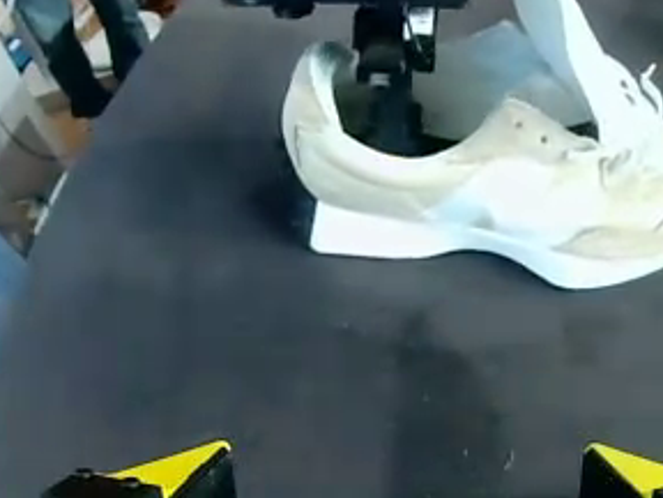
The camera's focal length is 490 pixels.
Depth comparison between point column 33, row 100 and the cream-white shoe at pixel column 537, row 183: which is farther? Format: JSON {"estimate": "point column 33, row 100"}
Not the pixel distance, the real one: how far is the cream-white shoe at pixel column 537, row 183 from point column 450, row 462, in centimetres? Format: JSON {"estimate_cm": 15.3}
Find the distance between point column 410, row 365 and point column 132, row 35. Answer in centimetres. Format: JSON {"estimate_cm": 139.3}
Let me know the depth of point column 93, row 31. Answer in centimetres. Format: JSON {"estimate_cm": 177.4}
